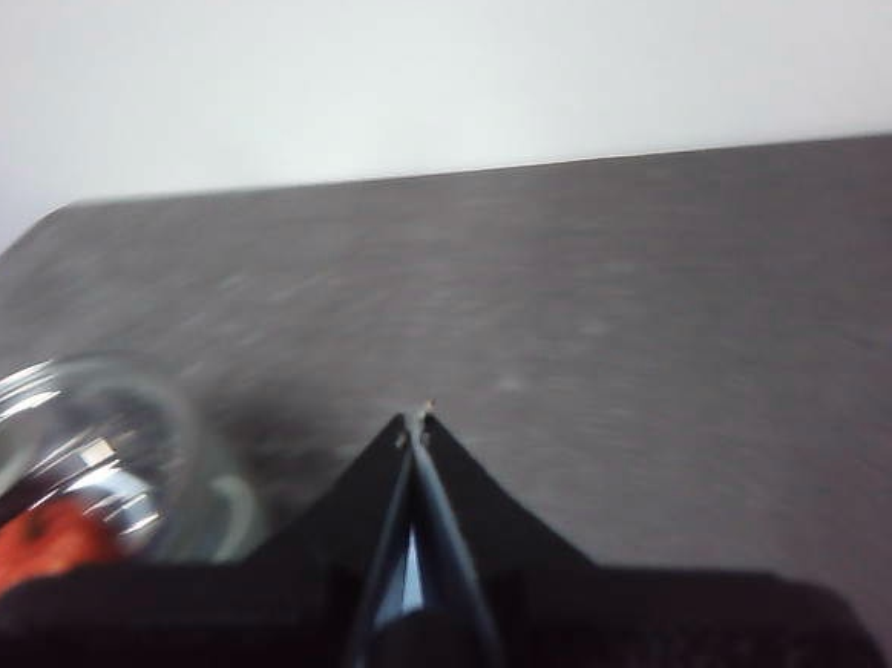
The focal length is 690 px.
Relative to the end effector, the pumpkin falls on the left.
For alignment with the lidded steamer, the direction of travel is left.
In the eye-in-hand camera, the up/down gap between the gripper's aim and the pumpkin is 21.2 cm down.
In the gripper's forward direction, the gap from the tips to the pumpkin measures 21.9 cm.
In the gripper frame, the vertical correction needed to align with the lidded steamer is 21.0 cm down.
